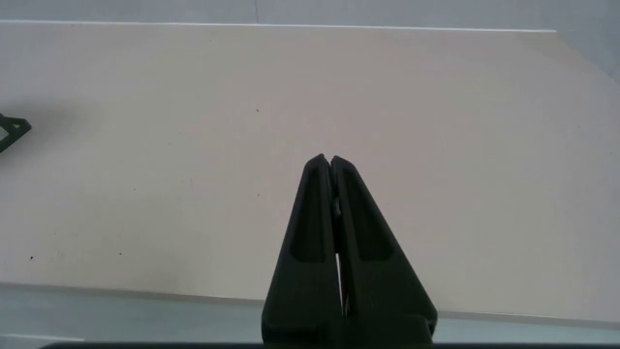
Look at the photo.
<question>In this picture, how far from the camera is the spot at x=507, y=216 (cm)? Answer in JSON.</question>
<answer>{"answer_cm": 32.8}</answer>
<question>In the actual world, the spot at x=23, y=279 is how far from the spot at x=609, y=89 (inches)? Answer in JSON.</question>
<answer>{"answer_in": 30.3}</answer>
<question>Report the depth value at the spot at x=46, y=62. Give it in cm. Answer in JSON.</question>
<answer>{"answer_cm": 51.7}</answer>
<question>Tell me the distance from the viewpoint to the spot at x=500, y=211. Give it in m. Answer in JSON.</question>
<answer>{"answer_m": 0.331}</answer>
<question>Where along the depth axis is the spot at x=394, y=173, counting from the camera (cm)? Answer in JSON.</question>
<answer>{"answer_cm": 36.1}</answer>
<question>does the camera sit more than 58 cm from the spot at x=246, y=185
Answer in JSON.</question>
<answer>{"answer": false}</answer>
